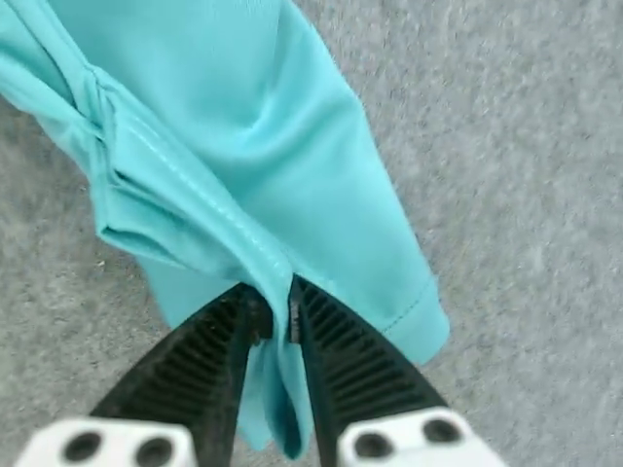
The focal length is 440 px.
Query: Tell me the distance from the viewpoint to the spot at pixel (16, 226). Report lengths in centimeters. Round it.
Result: 17 centimeters
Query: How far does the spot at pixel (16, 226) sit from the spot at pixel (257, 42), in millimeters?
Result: 116 millimeters
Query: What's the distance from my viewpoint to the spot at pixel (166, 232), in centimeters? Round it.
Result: 14 centimeters
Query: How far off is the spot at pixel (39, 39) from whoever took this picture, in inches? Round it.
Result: 6 inches
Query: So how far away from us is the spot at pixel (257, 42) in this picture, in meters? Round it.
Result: 0.16 meters
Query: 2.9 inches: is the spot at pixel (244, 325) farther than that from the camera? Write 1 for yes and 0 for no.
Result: 1
